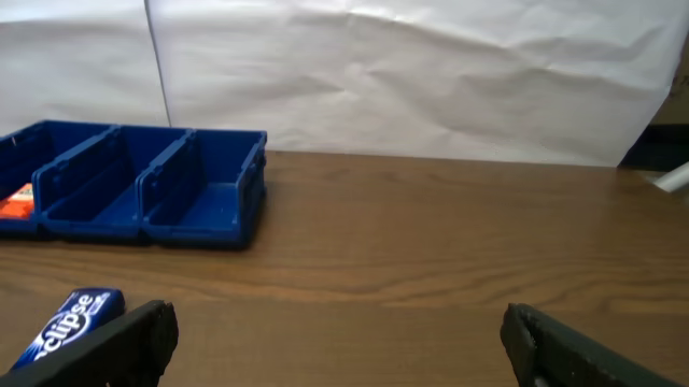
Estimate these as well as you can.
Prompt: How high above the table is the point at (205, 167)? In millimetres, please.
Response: 28 millimeters

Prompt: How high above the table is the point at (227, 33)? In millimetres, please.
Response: 185 millimeters

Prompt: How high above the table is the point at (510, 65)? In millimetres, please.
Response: 164 millimeters

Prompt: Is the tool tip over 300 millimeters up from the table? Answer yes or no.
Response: no

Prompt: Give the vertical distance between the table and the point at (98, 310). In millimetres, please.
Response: 24 millimeters

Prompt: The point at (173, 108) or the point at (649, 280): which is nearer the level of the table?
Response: the point at (649, 280)

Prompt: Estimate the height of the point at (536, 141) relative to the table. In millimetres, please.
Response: 49 millimeters

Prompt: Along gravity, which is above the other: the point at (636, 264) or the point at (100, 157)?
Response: the point at (100, 157)

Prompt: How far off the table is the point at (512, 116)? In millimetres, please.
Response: 87 millimeters

